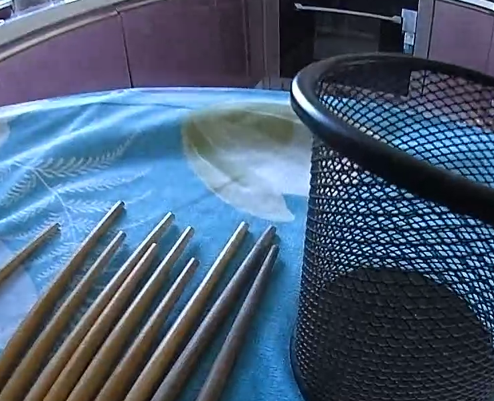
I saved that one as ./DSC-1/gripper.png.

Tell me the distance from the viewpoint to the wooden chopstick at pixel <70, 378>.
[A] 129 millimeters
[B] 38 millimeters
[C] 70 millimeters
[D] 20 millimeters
[A]
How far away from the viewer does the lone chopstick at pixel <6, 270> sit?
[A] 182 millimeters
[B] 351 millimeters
[A]
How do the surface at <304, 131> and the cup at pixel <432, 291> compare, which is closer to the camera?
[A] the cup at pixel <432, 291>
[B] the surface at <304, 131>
[A]
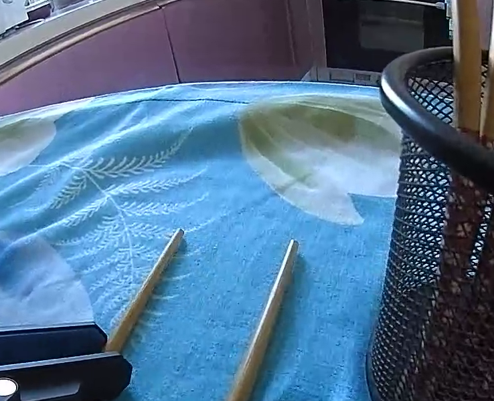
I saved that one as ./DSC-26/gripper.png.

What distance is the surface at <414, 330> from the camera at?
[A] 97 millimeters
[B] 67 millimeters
[A]
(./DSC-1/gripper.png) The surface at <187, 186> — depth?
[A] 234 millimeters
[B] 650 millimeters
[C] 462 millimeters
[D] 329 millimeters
[A]
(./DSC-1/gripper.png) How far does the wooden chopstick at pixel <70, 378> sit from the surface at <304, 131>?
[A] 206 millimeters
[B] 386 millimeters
[A]
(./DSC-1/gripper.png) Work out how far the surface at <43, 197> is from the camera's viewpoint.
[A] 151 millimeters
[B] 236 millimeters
[B]
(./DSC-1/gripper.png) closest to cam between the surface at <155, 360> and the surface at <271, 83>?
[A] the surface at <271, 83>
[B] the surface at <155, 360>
[B]
